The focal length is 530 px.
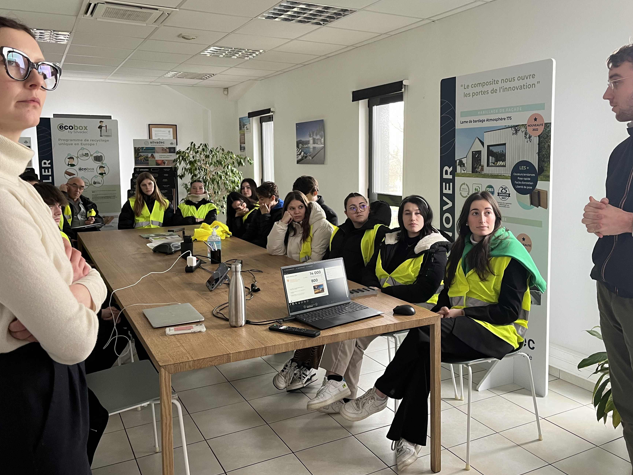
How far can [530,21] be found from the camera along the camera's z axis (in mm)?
3911

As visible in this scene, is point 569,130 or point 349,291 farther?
point 569,130

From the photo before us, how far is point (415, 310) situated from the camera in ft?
8.25

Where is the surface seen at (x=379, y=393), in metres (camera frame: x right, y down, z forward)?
(0.33, 0.81, 2.74)

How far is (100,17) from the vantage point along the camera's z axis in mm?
4788

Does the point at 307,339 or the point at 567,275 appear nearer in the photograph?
the point at 307,339

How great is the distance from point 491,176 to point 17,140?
296 centimetres

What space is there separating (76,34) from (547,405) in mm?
5520

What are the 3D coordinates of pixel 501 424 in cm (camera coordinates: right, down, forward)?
(106, 107, 300)

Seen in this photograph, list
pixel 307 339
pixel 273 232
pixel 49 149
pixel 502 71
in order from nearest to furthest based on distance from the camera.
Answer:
pixel 307 339 < pixel 502 71 < pixel 273 232 < pixel 49 149

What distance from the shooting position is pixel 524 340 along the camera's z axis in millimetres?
2943

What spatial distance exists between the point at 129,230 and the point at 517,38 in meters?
4.22

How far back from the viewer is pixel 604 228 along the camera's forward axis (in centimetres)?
195

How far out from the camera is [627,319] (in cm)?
199

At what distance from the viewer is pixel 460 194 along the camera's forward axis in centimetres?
376

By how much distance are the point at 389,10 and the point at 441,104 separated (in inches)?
48.4

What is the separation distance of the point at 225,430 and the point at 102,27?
13.6ft

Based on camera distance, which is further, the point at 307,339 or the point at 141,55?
the point at 141,55

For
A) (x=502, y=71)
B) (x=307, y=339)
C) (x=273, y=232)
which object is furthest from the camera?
(x=273, y=232)

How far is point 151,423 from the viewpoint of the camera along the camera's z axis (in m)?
3.12

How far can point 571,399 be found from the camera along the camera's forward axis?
10.9 feet

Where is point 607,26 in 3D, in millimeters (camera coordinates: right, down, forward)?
(1897, -1373, 3337)

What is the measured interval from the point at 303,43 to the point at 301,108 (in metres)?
1.67
